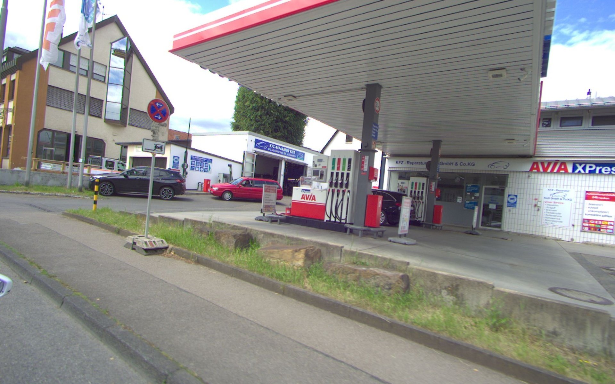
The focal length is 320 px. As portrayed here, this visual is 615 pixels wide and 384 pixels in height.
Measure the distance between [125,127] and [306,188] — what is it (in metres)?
24.6

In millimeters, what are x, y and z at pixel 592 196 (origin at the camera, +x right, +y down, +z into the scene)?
(12669, -183, 14132)

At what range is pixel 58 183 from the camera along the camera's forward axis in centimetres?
1534

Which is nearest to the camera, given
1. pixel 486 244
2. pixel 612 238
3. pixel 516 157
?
pixel 486 244

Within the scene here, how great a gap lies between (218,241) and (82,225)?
14.0ft

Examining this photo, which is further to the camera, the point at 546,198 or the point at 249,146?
the point at 249,146

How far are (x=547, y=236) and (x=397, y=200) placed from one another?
8319 millimetres

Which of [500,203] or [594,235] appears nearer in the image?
[594,235]

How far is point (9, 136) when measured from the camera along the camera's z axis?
2325cm

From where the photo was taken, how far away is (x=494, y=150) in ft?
49.6

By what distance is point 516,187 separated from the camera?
622 inches

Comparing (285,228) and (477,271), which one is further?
(285,228)

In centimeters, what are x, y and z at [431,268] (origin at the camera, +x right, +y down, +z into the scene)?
(203, 109, 523)

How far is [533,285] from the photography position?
5.03 metres

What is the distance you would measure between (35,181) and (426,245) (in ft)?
56.2

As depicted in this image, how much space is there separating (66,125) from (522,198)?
3071 centimetres

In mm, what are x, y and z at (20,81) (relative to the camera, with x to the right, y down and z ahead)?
(-19802, -7863, 21682)

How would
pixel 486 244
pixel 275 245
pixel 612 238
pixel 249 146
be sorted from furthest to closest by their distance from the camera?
pixel 249 146, pixel 612 238, pixel 486 244, pixel 275 245

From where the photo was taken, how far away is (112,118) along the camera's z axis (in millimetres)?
29860

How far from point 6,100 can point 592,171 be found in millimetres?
36376

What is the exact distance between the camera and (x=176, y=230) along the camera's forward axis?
22.6 feet

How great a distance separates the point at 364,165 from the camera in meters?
8.46

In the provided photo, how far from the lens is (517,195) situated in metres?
15.8
